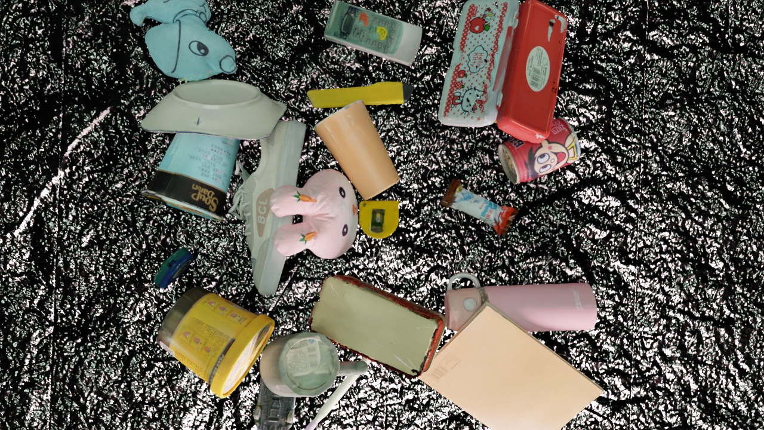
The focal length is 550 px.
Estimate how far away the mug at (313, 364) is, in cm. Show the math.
Edge pixels: (259, 364), (367, 364)
Actual size parallel to the image plane ≈ 14.2 cm
Apparent size = 367 − 259 = 108 px
Distance from the camera = focal length × actual size ÷ apparent size = 550 × 14.2 ÷ 108 = 72.3 cm
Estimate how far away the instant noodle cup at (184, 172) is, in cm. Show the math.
Edge pixels: (141, 191), (223, 211)
Actual size parallel to the image plane ≈ 11.4 cm
Apparent size = √((223 − 141)² + (211 − 191)²) = 84 px
Distance from the camera = focal length × actual size ÷ apparent size = 550 × 11.4 ÷ 84 = 74.6 cm
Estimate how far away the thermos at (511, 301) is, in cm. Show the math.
Edge pixels: (444, 301), (596, 303)
Actual size parallel to the image plane ≈ 21.2 cm
Apparent size = √((596 − 444)² + (303 − 301)²) = 152 px
Distance from the camera = focal length × actual size ÷ apparent size = 550 × 21.2 ÷ 152 = 76.7 cm
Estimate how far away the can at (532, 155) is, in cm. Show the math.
Edge pixels: (502, 168), (576, 134)
Actual size parallel to the image plane ≈ 11.2 cm
Apparent size = √((576 − 502)² + (168 − 134)²) = 81 px
Distance from the camera = focal length × actual size ÷ apparent size = 550 × 11.2 ÷ 81 = 76.0 cm
